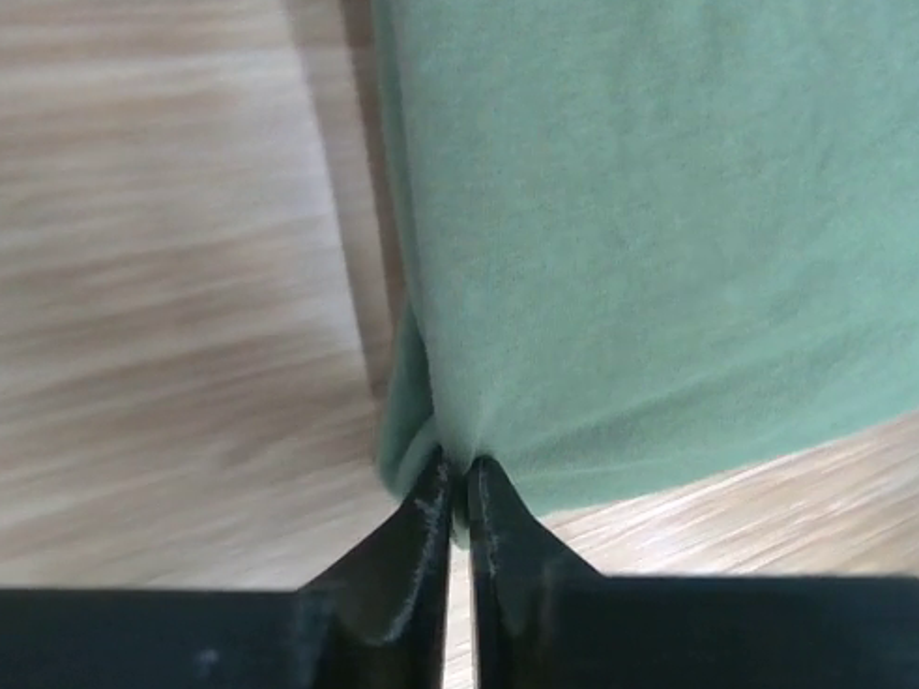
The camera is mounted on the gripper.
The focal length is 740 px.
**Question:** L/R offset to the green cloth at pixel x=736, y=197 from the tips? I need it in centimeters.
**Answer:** Right by 6.2 centimeters

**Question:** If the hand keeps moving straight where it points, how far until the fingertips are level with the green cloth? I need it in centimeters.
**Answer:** 5.6 centimeters

